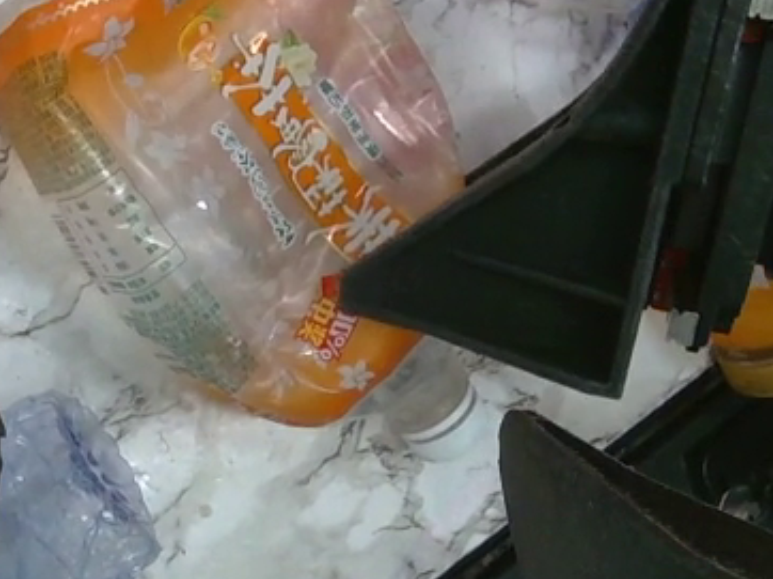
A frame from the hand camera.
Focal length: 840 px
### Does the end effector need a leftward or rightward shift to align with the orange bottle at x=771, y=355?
Right.

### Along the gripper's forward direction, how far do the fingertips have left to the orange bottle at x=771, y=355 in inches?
5.3 inches.

